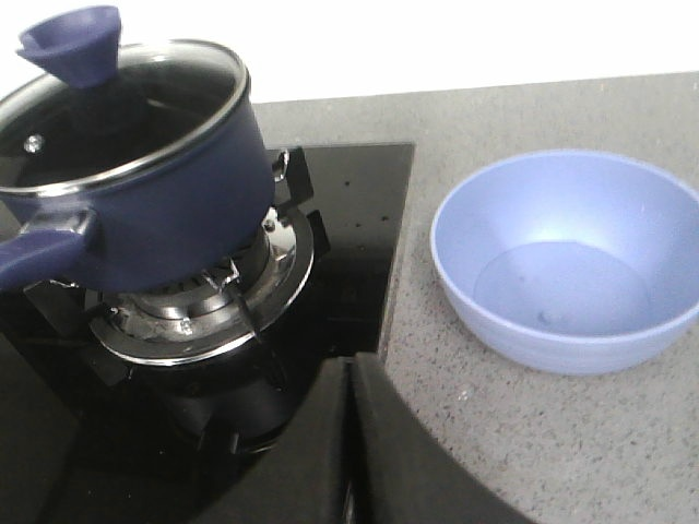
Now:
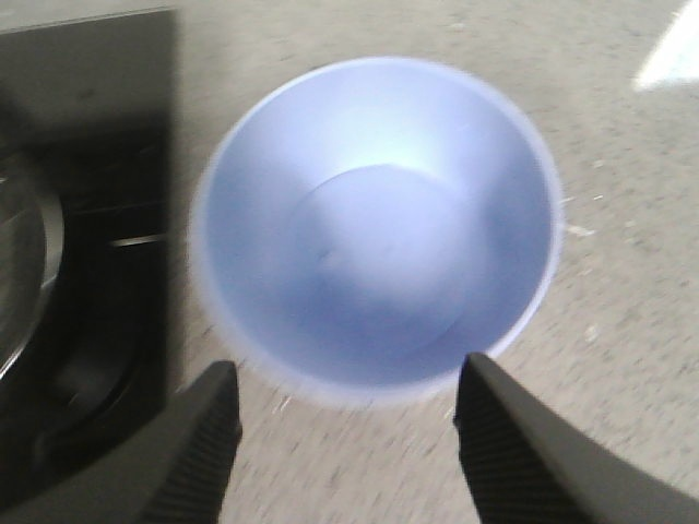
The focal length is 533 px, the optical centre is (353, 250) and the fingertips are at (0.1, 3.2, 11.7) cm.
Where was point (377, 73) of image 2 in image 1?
[572, 164]
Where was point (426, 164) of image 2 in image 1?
[606, 241]
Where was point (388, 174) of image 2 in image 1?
[572, 247]
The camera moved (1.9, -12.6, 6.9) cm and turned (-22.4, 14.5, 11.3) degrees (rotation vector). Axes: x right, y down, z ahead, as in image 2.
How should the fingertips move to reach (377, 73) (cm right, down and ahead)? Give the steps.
Same point in image 1: (572, 164)
Lens distortion: small
Corrected for the turn = (572, 164) rotated by (22.4, -14.5, -11.3) degrees = (404, -96)
Parallax in y = -96 - 73 = -169 px
Pixels from centre = -96 - 250 = -346 px
Depth = (focal length * move down - pixels from centre * move ahead) / parallax = (533 * (-12.6) - (-346) * 6.9) / (-169) = (-6715.8 - (-2387.4)) / (-169) = -4328.4 / (-169) = 25.6 cm
Right of the camera = (x - centre x) * depth / focal length = (377 - 353) * 25.6 / 533 = 1.2 cm
Down from the camera = (y - centre y) * depth / focal length = (73 - 250) * 25.6 / 533 = -8.5 cm
From the fingertips = (right, down, depth) - fingertips = (1.2, -8.5, 25.6) - (0.1, 3.2, 11.7) = (1.1, -11.7, 13.9) cm
Between the fingers? no
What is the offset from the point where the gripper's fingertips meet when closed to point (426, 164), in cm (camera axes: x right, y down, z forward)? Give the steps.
Same point in image 1: (606, 241)
Lens distortion: small
Corrected for the turn = (606, 241) rotated by (22.4, -14.5, -11.3) degrees = (444, -9)
Parallax in y = -9 - 164 = -173 px
Pixels from centre = -9 - 250 = -259 px
Depth = (focal length * move down - pixels from centre * move ahead) / parallax = (533 * (-12.6) - (-259) * 6.9) / (-173) = (-6715.8 - (-1787.1)) / (-173) = -4928.7 / (-173) = 28.5 cm
Right of the camera = (x - centre x) * depth / focal length = (426 - 353) * 28.5 / 533 = 3.9 cm
Down from the camera = (y - centre y) * depth / focal length = (164 - 250) * 28.5 / 533 = -4.6 cm
From the fingertips = (right, down, depth) - fingertips = (3.9, -4.6, 28.5) - (0.1, 3.2, 11.7) = (3.8, -7.8, 16.8) cm
Between the fingers? no
